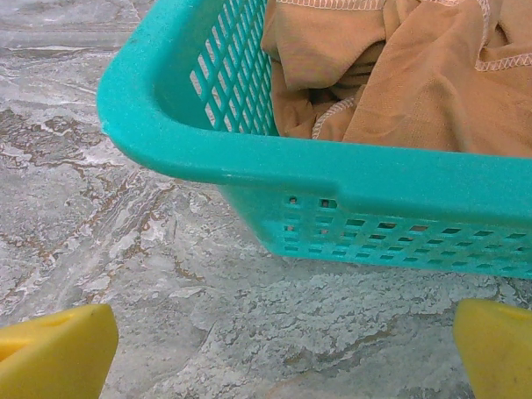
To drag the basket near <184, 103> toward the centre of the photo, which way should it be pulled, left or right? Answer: right
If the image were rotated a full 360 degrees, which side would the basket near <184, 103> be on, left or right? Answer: left
